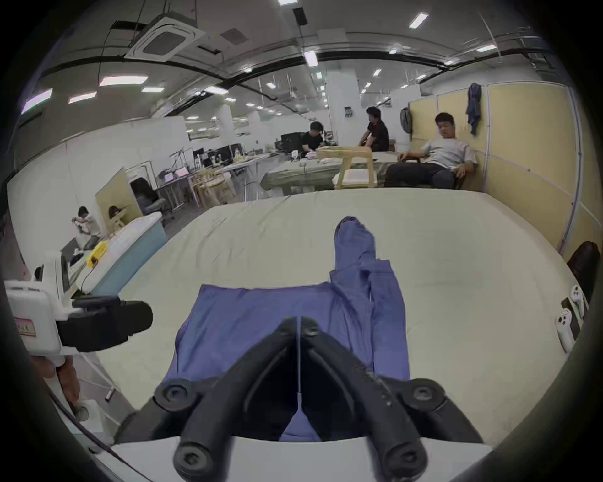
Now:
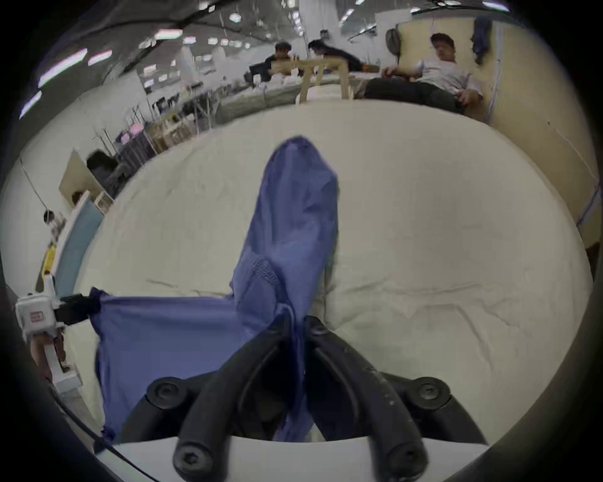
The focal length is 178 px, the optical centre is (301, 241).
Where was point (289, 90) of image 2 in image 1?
[325, 169]
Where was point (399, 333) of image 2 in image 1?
[412, 298]
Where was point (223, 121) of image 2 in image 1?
[267, 188]
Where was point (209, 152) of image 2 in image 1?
[285, 216]
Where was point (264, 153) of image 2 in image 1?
[331, 224]
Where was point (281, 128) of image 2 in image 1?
[336, 208]
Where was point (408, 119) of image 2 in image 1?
[415, 202]
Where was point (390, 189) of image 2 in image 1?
[403, 246]
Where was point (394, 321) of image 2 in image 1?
[409, 294]
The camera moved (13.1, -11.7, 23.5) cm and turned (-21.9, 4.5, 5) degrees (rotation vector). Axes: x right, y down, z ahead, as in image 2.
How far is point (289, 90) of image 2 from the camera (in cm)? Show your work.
Match in image 1: (325, 169)
Lens distortion: too large to triangulate
Depth ≈ 116.8 cm
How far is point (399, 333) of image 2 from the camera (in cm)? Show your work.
Match in image 1: (412, 298)
Lens distortion: too large to triangulate
Depth ≈ 13.7 cm
